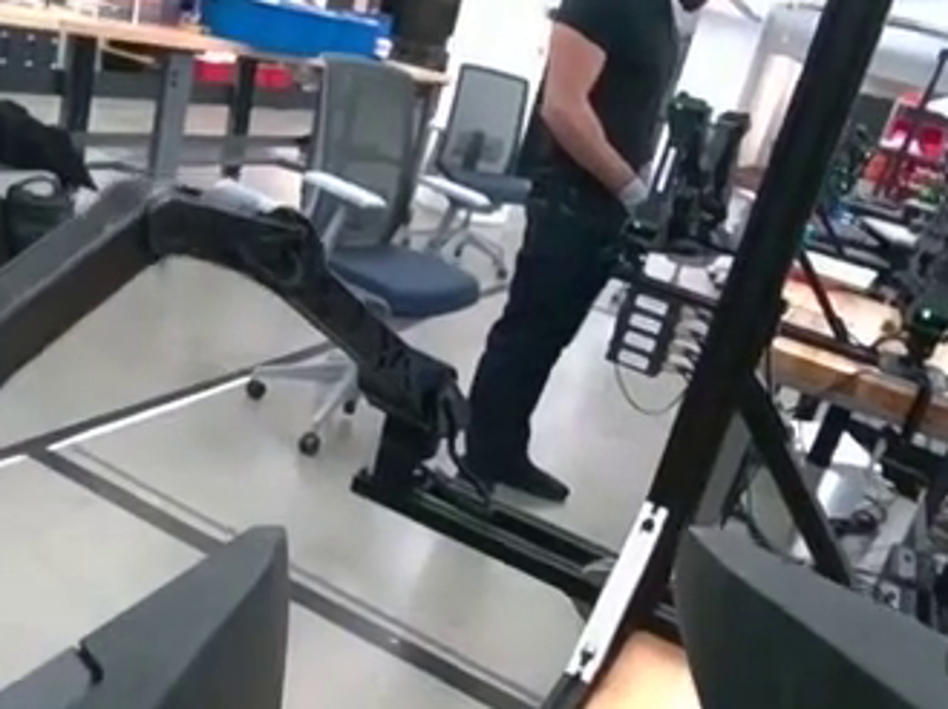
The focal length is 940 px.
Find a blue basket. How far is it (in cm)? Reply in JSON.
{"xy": [292, 30], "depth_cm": 411.1}
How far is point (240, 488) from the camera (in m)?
2.574
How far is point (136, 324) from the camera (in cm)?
353.0
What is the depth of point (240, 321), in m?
3.827
